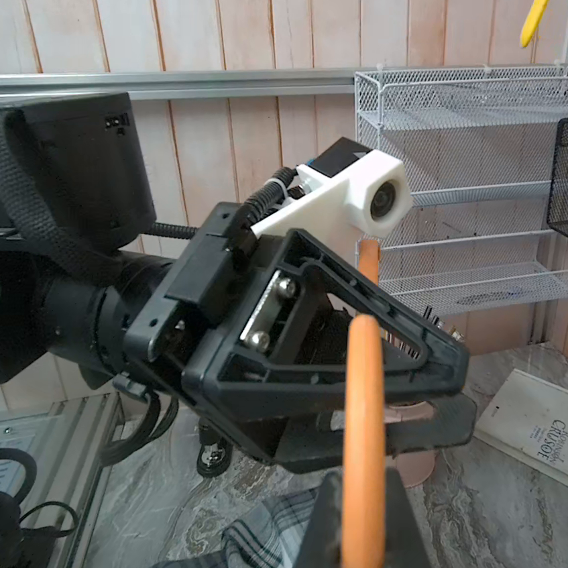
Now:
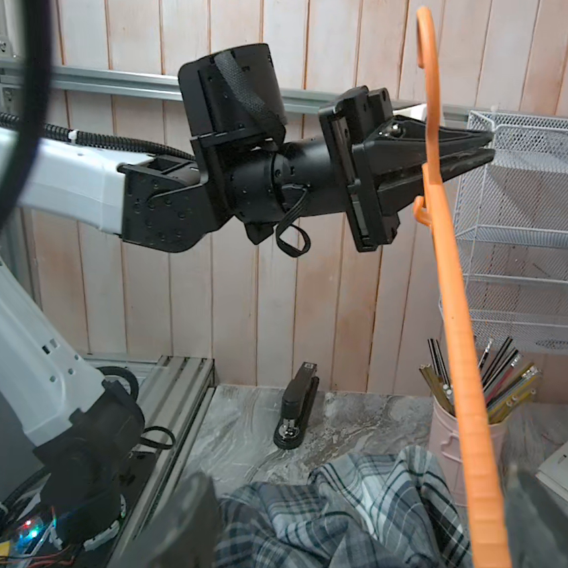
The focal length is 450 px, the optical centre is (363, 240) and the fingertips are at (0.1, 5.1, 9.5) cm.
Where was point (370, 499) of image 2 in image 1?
[290, 560]
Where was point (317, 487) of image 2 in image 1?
[227, 558]
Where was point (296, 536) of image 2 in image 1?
out of view
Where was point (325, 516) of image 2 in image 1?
out of view
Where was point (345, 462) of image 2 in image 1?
[259, 512]
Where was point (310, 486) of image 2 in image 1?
[223, 554]
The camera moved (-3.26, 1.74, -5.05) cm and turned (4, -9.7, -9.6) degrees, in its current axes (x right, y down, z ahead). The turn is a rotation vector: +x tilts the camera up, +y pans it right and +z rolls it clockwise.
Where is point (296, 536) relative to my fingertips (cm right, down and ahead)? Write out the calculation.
Same point in image 1: out of view, so can't triangulate
Estimated depth ≈ 26.8 cm
Right of the camera ≈ -3.9 cm
Down from the camera ≈ 16.5 cm
From the fingertips = (right, down, depth) - fingertips = (-3.9, 16.5, 26.8) - (0.1, 5.1, 9.5) = (-4.0, 11.4, 17.3) cm
Between the fingers? no
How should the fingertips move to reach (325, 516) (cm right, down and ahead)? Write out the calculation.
Same point in image 1: out of view, so can't triangulate
Estimated depth ≈ 28.1 cm
Right of the camera ≈ -2.3 cm
Down from the camera ≈ 16.1 cm
From the fingertips = (right, down, depth) - fingertips = (-2.3, 16.1, 28.1) - (0.1, 5.1, 9.5) = (-2.4, 11.0, 18.6) cm
Between the fingers? no
